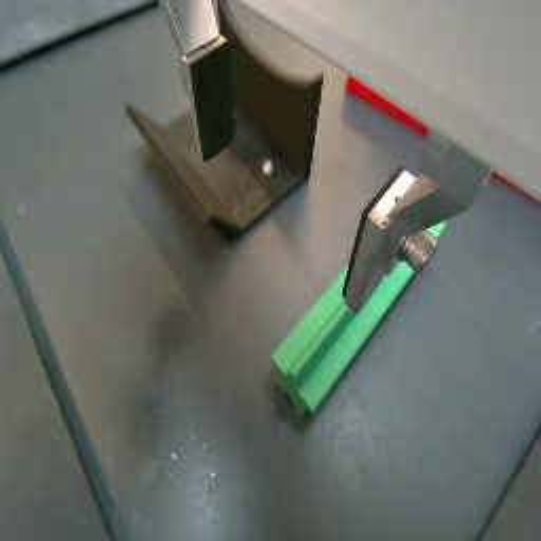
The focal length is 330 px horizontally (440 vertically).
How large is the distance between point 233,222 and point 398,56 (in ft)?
0.625

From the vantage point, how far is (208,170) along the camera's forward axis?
283 mm

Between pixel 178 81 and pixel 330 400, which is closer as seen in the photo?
pixel 330 400

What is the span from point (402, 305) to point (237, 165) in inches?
6.22

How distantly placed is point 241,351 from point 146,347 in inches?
2.52

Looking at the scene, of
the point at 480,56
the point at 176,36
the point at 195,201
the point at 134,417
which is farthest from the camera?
the point at 195,201

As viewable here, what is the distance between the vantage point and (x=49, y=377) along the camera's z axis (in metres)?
0.207

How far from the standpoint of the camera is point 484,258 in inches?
10.17

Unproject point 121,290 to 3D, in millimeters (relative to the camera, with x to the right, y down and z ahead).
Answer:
(-104, 11, 239)

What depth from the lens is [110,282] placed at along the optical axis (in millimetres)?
242

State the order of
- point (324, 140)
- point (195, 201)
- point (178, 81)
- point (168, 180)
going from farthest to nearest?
1. point (178, 81)
2. point (324, 140)
3. point (168, 180)
4. point (195, 201)

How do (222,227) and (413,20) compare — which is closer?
(413,20)

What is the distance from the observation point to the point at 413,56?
0.064m

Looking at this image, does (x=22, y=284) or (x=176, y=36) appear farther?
(x=22, y=284)

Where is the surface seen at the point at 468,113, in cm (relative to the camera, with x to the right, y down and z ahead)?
(3.8, -2.2, 6.0)

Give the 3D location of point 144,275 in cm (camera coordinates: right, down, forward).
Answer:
(-8.9, 0.3, 24.5)

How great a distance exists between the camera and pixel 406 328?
231 millimetres

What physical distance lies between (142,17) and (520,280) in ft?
1.463

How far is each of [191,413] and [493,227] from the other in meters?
0.263

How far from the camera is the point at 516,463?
0.640 feet

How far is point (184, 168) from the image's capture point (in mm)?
260

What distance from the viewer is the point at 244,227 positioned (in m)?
0.258

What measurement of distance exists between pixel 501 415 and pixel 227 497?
17.5cm
